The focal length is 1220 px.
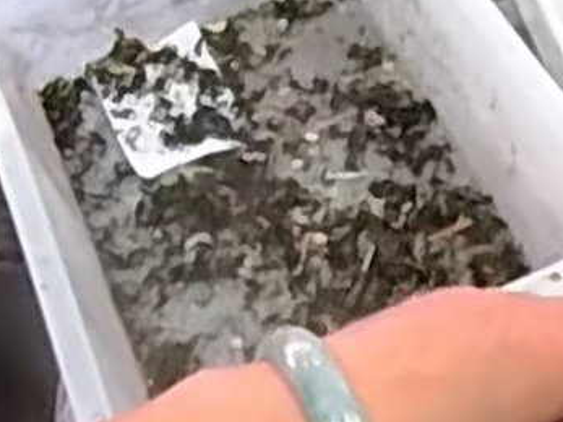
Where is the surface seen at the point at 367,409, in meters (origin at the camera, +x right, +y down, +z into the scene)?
(0.025, 0.059, 0.365)

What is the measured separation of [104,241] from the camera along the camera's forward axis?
0.739m

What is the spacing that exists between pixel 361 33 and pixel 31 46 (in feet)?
0.709

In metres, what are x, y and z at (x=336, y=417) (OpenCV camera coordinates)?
(0.016, 0.060, 0.358)

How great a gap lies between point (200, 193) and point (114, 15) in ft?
0.471

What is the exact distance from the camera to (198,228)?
0.726 meters

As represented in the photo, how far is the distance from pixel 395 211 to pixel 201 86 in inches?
6.52

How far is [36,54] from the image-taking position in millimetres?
796

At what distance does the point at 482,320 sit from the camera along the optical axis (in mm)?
387

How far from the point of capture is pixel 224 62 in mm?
801

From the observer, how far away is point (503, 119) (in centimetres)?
65.5

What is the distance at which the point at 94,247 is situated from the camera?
726 mm

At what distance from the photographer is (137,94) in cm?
79.9

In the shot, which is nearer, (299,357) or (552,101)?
(299,357)

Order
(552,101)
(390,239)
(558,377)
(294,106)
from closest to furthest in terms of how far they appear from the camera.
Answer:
(558,377)
(552,101)
(390,239)
(294,106)

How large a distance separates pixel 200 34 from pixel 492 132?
0.235m

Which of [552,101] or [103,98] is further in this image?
[103,98]

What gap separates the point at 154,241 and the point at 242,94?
0.119 m

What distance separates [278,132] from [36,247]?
0.680ft

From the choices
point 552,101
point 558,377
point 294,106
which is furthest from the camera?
point 294,106

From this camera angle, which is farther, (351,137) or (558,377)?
(351,137)

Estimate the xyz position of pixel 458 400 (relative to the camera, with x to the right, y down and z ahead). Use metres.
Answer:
(0.053, 0.056, 0.369)

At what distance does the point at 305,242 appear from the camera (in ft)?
2.334
